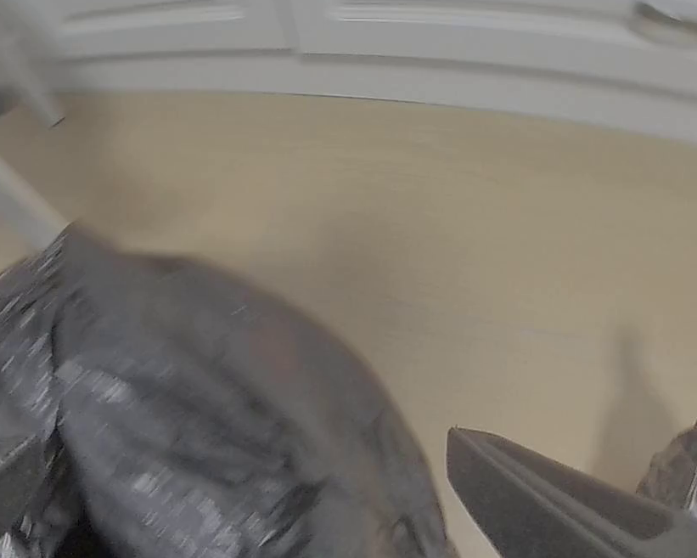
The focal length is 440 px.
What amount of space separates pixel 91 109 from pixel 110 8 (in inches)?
8.38

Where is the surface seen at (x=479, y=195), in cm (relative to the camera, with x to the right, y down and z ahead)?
(14.0, -8.5, 46.7)

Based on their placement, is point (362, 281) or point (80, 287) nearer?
point (80, 287)

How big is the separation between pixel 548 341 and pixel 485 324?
60mm

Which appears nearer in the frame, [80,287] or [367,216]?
[80,287]

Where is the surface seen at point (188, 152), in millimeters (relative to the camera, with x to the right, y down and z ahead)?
(-204, -164, 530)

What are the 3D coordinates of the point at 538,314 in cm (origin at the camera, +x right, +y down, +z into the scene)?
(17.7, 3.5, 41.1)

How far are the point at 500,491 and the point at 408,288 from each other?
1.149 ft

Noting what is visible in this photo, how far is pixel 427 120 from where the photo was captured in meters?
0.513

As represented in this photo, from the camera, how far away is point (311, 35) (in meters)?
0.443

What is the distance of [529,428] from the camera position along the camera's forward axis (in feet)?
1.218

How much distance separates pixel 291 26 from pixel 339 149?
0.152 metres

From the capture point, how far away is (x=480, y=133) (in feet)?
1.636

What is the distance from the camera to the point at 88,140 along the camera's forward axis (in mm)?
563

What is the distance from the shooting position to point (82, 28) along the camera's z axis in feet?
1.539

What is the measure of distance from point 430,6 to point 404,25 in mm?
34

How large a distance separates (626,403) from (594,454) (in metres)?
0.054

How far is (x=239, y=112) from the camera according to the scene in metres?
0.549

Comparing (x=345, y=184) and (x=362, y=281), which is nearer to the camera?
(x=362, y=281)

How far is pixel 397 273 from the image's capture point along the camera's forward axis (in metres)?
0.440

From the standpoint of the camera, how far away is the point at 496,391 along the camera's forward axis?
0.387 meters

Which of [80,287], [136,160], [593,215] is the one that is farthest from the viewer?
[136,160]

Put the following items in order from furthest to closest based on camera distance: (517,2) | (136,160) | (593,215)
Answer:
(136,160) → (593,215) → (517,2)
